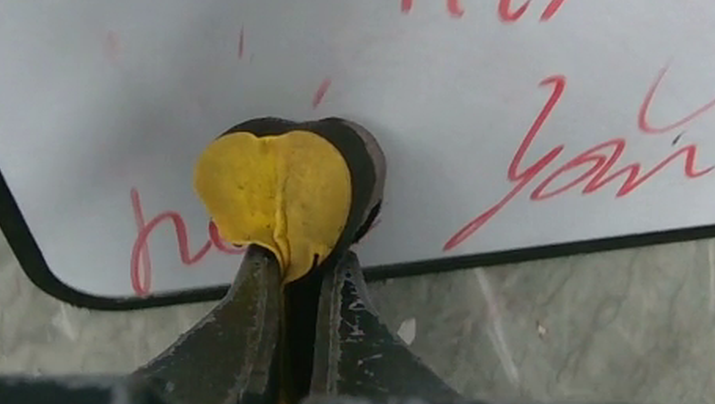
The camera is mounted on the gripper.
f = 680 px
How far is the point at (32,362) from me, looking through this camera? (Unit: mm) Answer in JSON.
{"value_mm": 174}
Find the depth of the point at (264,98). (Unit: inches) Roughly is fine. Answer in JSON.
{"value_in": 6}
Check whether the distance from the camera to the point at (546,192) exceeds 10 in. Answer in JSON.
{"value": false}
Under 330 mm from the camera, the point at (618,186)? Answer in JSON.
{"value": true}
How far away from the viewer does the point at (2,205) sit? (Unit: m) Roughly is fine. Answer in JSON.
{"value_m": 0.15}
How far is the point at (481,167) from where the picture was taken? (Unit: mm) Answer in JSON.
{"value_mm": 165}
